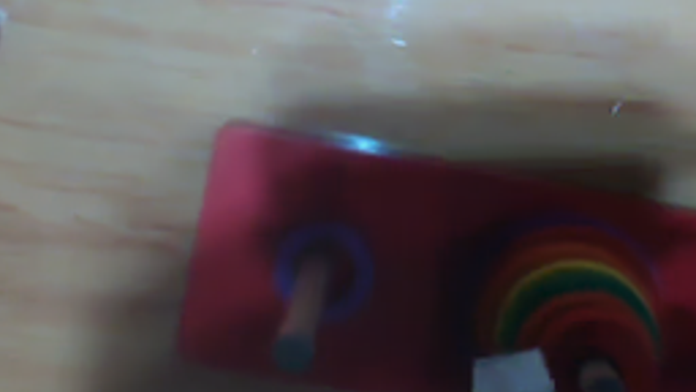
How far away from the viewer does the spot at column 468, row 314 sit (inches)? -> 12.1 inches.
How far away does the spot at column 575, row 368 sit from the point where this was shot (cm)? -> 25.6 centimetres.
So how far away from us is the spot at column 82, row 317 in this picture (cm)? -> 31.6 centimetres.
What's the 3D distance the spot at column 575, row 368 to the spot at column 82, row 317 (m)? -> 0.128 metres.
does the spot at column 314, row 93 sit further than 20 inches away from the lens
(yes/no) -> No.
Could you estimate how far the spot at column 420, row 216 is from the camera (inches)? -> 12.0 inches.
